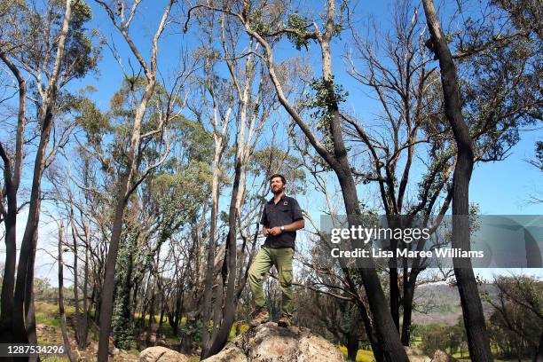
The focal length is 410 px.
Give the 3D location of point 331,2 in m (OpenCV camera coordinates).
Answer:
(1.03, -3.06, 7.10)

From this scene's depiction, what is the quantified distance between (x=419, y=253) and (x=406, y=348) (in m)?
2.07

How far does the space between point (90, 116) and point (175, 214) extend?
587 cm

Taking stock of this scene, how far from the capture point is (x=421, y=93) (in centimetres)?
924

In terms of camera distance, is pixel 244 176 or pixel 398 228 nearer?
pixel 398 228

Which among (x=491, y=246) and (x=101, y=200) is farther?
(x=101, y=200)

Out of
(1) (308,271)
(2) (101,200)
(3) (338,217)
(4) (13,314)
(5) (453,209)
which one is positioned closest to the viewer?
(5) (453,209)

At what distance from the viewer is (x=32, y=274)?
36.6ft

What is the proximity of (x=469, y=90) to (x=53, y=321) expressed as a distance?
76.6ft

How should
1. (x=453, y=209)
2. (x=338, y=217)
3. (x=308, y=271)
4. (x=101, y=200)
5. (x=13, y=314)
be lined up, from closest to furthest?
1. (x=453, y=209)
2. (x=13, y=314)
3. (x=338, y=217)
4. (x=308, y=271)
5. (x=101, y=200)

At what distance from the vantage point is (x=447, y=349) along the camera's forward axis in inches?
1538

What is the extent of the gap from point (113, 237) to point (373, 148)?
19.5ft

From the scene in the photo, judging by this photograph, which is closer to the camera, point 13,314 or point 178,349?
point 13,314

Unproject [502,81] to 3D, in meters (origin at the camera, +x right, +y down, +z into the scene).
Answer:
(5.12, -2.21, 9.20)

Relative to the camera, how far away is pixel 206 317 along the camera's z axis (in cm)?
1303

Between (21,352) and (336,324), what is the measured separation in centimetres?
2008

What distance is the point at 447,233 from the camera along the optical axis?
9773 millimetres

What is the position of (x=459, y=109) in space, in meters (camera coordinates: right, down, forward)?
(2.55, -0.97, 5.65)

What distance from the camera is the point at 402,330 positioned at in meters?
9.52

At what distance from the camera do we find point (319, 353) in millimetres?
4738

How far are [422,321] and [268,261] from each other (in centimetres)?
1980

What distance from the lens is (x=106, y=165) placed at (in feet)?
67.0

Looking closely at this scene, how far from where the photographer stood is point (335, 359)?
4.75 metres
